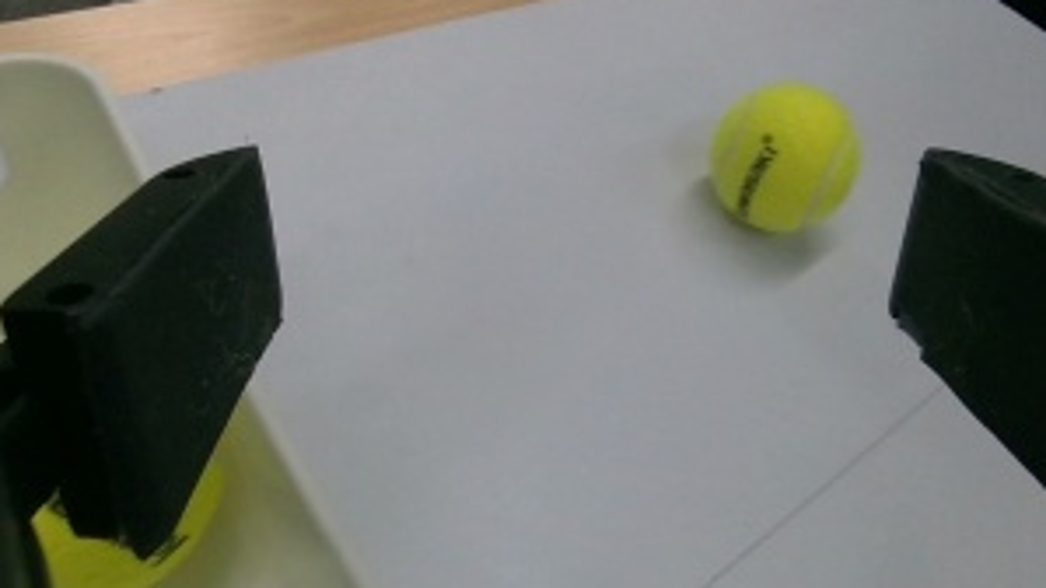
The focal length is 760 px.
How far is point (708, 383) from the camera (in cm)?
29.8
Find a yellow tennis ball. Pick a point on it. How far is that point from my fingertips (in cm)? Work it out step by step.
Where the fingertips would meet: pixel (572, 222), depth ~ 10.8 cm
Yellow tennis ball: pixel (788, 155), depth ~ 32.1 cm
Forward = object depth - fingertip depth = 32.1 - 10.8 = 21.3 cm
Right of the fingertips ~ 10.1 cm
Down from the fingertips ~ -3.8 cm
Distance = sqrt(forward**2 + right**2 + down**2) = sqrt(21.3**2 + 10.1**2 + (-3.8)**2) = 23.9 cm
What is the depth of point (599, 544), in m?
0.246
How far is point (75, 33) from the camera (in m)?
0.382
